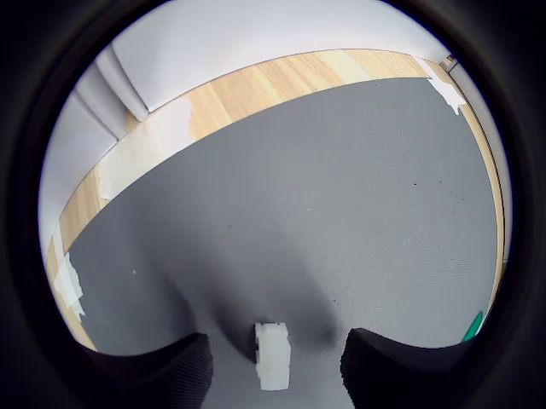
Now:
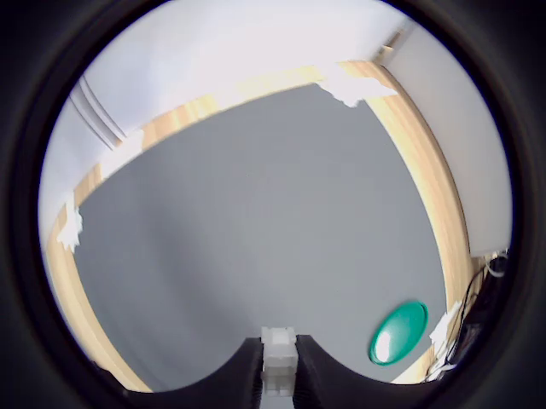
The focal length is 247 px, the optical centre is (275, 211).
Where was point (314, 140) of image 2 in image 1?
[452, 152]
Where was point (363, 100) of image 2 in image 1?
[459, 108]
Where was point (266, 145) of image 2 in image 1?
[422, 152]
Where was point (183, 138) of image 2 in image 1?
[296, 120]
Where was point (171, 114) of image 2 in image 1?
[251, 74]
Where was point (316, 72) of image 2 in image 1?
[417, 66]
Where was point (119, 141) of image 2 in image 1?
[133, 122]
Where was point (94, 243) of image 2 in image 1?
[110, 320]
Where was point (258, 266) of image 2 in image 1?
[416, 325]
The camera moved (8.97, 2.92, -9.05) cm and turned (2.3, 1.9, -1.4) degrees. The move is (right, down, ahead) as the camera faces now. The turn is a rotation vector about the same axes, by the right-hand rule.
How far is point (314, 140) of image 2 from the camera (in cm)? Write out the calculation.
In image 1: (452, 152)
Lens distortion: too large to triangulate
Estimated depth ≈ 20.9 cm
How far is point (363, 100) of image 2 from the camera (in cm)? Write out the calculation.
In image 1: (459, 108)
Lens distortion: too large to triangulate
Estimated depth ≈ 22.8 cm
